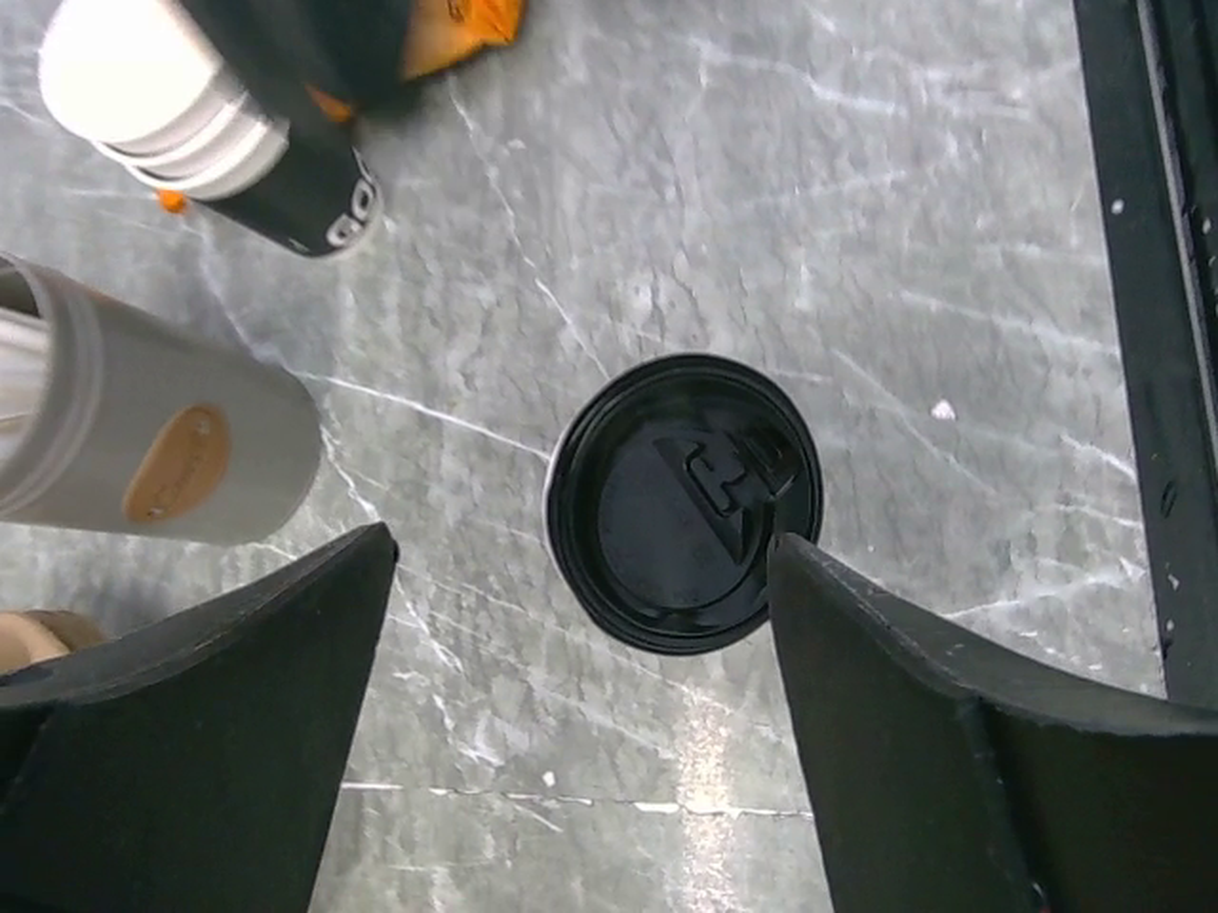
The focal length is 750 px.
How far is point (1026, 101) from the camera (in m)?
0.344
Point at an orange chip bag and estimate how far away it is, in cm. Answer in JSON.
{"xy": [450, 29], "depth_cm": 40.5}
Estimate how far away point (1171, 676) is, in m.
0.290
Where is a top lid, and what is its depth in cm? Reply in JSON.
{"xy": [124, 65], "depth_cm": 29.9}
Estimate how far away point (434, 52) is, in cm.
40.8
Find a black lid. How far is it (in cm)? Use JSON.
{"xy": [687, 465], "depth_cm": 24.0}
